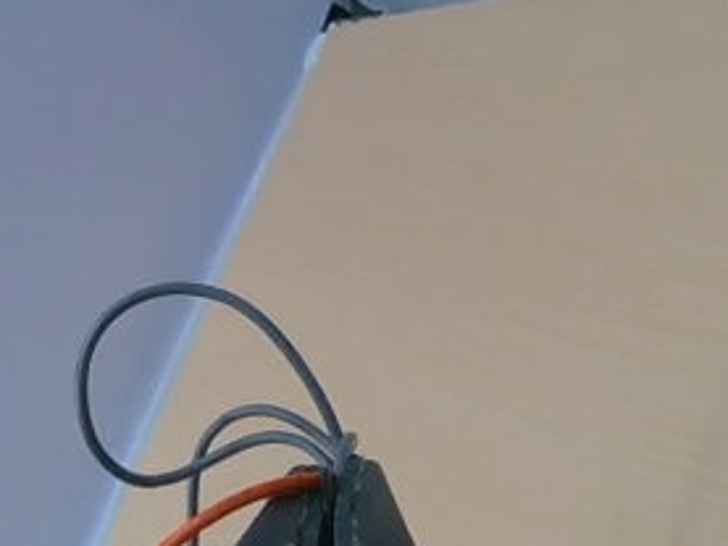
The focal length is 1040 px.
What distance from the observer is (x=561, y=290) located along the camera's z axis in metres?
0.385

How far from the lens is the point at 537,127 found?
44.6cm

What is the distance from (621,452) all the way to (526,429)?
0.049 metres

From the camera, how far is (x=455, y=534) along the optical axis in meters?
0.375

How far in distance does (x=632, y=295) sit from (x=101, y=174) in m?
0.430

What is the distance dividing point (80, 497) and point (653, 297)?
19.31 inches

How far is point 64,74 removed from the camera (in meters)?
0.667

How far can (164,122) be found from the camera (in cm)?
69.8

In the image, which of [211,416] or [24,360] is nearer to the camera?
[211,416]

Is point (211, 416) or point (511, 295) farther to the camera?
point (211, 416)

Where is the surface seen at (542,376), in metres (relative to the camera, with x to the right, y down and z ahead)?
(0.064, 0.038, 0.373)

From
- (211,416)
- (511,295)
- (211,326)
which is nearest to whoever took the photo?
(511,295)

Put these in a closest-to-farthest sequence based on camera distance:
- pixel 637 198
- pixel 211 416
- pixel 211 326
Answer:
pixel 637 198
pixel 211 416
pixel 211 326

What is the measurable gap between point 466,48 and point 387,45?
9.6cm

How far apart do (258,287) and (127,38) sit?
0.188 m

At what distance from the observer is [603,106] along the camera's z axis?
0.412m

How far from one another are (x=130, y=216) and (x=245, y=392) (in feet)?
0.583

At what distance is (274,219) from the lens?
25.81 inches

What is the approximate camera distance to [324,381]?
0.509 metres

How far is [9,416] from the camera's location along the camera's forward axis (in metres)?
0.681

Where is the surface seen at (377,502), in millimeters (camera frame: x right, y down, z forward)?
(2, 28, 126)

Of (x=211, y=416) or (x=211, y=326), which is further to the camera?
(x=211, y=326)

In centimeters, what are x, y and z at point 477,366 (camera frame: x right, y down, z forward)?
(4.5, 3.7, 41.0)
